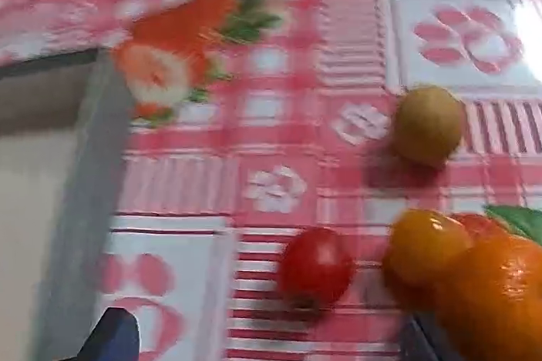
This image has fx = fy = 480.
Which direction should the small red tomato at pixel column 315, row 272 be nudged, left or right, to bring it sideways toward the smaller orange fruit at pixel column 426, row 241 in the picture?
Right.
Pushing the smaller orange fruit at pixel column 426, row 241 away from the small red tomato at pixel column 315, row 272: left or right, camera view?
Right.
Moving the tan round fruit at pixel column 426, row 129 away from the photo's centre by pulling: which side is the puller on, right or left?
Right.
